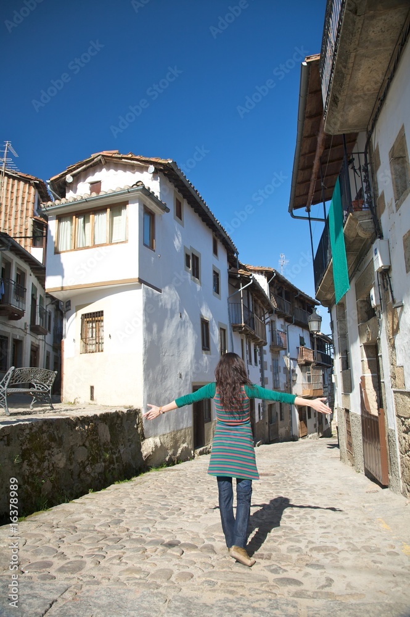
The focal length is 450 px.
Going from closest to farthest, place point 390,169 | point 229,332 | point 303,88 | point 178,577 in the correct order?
point 178,577 < point 390,169 < point 303,88 < point 229,332

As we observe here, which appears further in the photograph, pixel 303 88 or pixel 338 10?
pixel 303 88

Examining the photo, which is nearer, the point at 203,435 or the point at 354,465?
the point at 354,465

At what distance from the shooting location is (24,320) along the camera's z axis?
20906 mm

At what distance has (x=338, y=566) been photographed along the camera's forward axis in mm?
3781

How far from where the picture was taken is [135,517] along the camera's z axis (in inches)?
230

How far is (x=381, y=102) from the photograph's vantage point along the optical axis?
6676mm

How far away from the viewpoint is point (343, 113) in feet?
23.2

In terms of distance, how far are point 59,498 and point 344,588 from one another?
193 inches

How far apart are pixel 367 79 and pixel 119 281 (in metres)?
7.26

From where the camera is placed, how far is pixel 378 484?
7.75 m

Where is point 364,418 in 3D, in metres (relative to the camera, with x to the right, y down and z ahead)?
(3.04, 2.10, 8.63)

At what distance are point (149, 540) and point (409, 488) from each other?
3.47 m

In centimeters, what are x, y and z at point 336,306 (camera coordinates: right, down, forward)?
(350, -4, 1203)

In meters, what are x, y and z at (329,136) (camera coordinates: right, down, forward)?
(2.60, -3.58, 9.45)

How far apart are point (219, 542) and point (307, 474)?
226 inches

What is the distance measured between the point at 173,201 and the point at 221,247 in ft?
18.4

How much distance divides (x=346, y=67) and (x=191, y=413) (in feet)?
35.5

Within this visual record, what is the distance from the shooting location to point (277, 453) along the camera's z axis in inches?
657

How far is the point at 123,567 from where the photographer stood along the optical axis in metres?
3.88

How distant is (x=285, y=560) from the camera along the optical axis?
13.0 feet

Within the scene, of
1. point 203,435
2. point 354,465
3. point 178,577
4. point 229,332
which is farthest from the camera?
point 229,332

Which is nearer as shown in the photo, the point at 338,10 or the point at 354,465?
the point at 338,10
